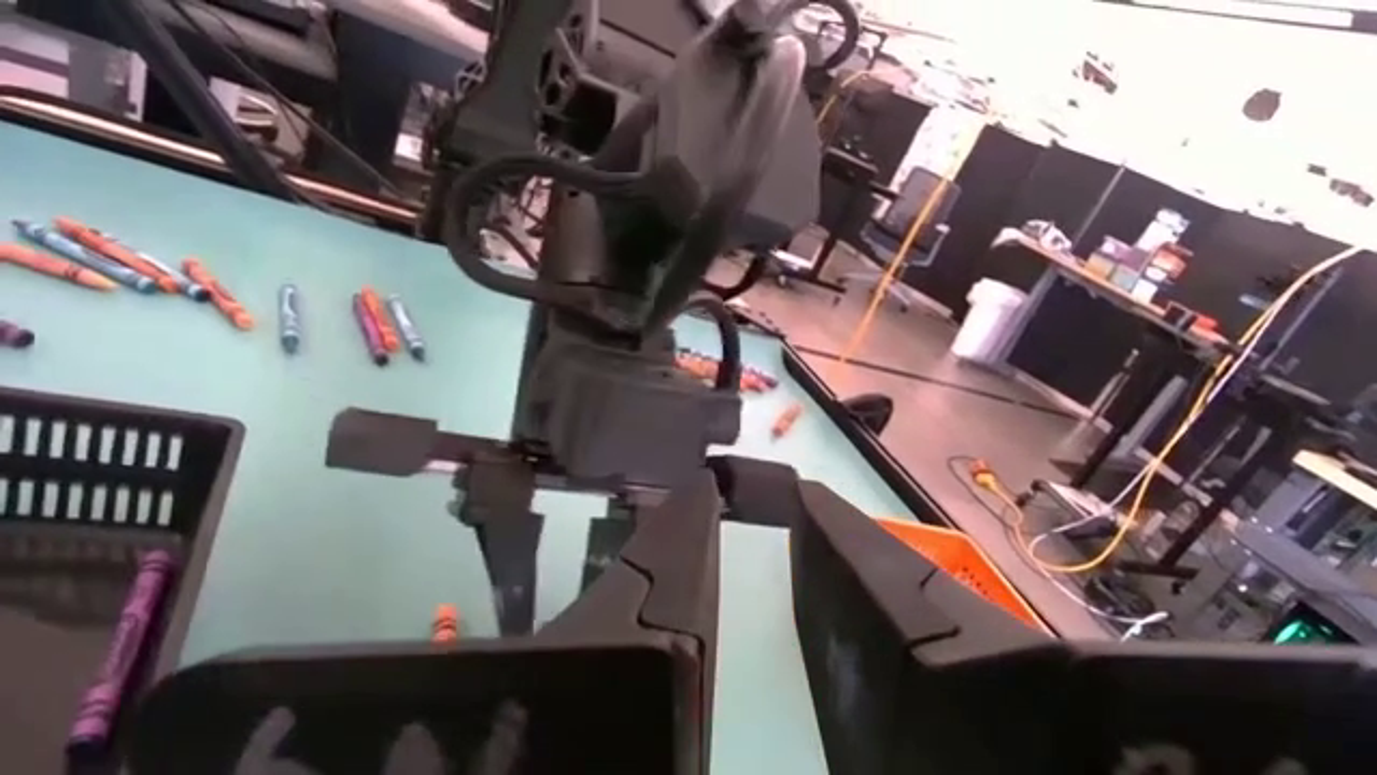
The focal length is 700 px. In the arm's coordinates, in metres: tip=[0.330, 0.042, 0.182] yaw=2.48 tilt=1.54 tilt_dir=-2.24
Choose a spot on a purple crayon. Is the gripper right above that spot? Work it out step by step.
Purple crayon: at (89, 739)
Where the gripper would land: below the picture
Gap right in the picture ≈ -0.137 m
Gap up in the picture ≈ 0.053 m
Picture right, in the arm's axes = (cos(yaw), sin(yaw)) = (cos(2.48), sin(2.48)) = (-0.789, 0.614)
Picture up, in the arm's axes = (-sin(yaw), cos(yaw)) = (-0.614, -0.789)
Move = gap right * picture right + gap up * picture up = -0.137 * (-0.789, 0.614) + 0.053 * (-0.614, -0.789) = (0.076, -0.126) m
Goal = tip + move = (0.330, 0.042) + (0.076, -0.126) = (0.406, -0.084) m
Distance to move = sqrt(0.076^2 + (-0.126)^2) = 0.147 m
Lined up (within 0.02 m)? 0.147 >= 0.02, so no
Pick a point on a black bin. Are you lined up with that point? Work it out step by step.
Black bin: at (117, 470)
Where the gripper would land: below the picture
Gap right in the picture ≈ -0.189 m
Gap up in the picture ≈ 0.130 m
Picture right, in the arm's axes = (cos(yaw), sin(yaw)) = (cos(2.48), sin(2.48)) = (-0.789, 0.614)
Picture up, in the arm's axes = (-sin(yaw), cos(yaw)) = (-0.614, -0.789)
Move = gap right * picture right + gap up * picture up = -0.189 * (-0.789, 0.614) + 0.130 * (-0.614, -0.789) = (0.069, -0.219) m
Goal = tip + move = (0.330, 0.042) + (0.069, -0.219) = (0.399, -0.177) m
Distance to move = sqrt(0.069^2 + (-0.219)^2) = 0.230 m
Lined up (within 0.02 m)? 0.230 >= 0.02, so no
